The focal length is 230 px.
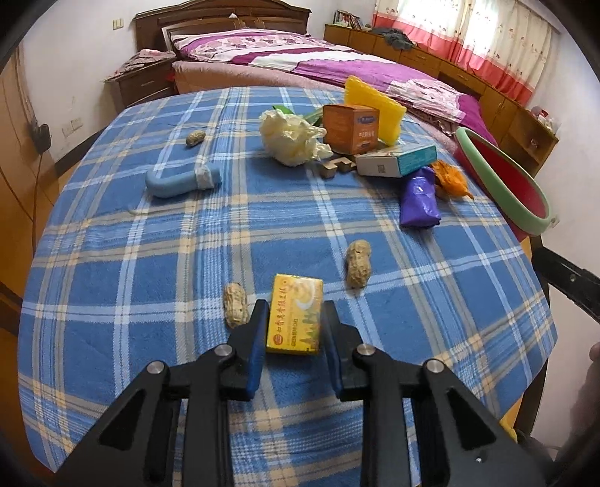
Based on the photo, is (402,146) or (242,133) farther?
(242,133)

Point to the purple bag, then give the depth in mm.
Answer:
(418, 199), 177 mm

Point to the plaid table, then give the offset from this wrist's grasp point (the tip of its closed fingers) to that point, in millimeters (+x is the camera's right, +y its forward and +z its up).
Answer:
[150,285], offset (-95, -4, 10)

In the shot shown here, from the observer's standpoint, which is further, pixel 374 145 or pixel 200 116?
pixel 200 116

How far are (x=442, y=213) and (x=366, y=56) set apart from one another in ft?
6.893

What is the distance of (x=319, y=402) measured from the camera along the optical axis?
0.333ft

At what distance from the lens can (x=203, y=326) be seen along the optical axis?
0.118 metres

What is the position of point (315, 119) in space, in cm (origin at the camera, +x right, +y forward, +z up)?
(2.2, 24.0, 15.1)

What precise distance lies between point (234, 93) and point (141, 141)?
194mm

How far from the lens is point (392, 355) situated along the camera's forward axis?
0.120m

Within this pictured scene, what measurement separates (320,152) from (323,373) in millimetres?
174

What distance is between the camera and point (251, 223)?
6.46 inches

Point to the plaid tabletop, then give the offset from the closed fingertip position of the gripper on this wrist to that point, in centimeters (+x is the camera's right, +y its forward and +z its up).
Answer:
(150, 262), offset (-10.1, 0.5, 2.4)

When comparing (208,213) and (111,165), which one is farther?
(111,165)

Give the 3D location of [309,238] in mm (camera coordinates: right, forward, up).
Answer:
(8, 162, 6)

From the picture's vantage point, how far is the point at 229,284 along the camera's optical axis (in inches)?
4.94

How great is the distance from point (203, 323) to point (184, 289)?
0.086ft

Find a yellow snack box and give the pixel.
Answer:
(295,314)

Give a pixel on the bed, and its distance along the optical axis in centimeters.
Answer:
(263, 56), 89.9 centimeters

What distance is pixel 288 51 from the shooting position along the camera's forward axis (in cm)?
110.5

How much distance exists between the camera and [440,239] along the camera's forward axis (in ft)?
0.588

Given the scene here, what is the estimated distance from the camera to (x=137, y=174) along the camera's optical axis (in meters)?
0.186
